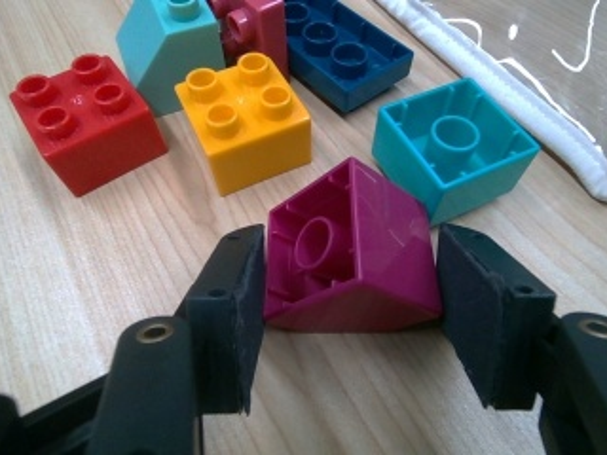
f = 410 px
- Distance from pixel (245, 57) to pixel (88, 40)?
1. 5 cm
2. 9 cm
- 2.
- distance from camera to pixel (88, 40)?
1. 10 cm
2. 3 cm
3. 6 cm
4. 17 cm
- 4.
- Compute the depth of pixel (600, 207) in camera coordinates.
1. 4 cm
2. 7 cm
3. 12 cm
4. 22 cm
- 3.
